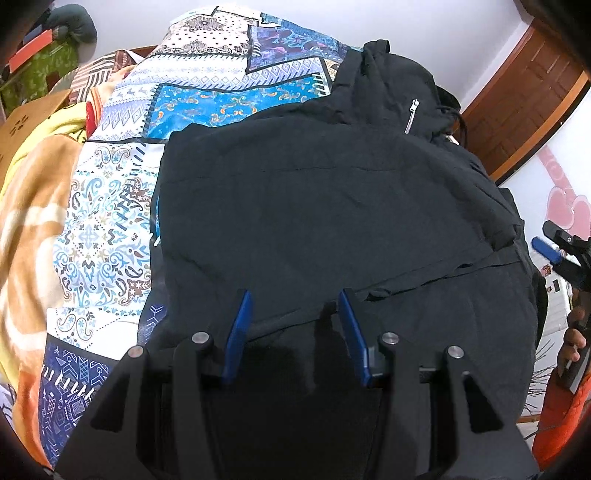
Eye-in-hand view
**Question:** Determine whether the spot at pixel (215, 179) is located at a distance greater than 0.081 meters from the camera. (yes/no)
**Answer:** yes

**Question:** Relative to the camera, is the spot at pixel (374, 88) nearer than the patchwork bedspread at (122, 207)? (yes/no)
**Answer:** no

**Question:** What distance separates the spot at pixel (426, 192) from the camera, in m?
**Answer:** Approximately 0.194 meters.

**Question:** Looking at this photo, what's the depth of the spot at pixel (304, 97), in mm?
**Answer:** 281 millimeters from the camera.

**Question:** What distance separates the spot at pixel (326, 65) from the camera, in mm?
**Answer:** Its depth is about 276 millimeters.

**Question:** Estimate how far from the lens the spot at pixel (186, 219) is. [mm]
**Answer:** I'd estimate 167 millimeters.

